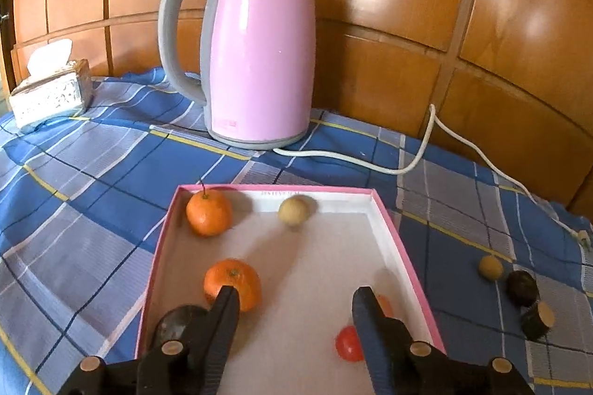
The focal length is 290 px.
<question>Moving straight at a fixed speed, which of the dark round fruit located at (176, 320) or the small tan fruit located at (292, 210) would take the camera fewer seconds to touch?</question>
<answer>the dark round fruit</answer>
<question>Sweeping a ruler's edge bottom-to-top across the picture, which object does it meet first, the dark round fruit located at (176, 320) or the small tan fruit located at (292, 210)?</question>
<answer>the dark round fruit</answer>
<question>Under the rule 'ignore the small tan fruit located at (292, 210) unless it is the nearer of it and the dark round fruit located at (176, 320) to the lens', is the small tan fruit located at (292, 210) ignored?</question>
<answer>yes</answer>
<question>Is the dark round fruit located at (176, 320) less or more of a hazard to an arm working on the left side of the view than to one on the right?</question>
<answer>more</answer>
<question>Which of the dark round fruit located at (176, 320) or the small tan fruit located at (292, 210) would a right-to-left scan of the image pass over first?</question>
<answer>the small tan fruit</answer>
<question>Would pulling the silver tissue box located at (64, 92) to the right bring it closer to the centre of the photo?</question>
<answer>yes</answer>
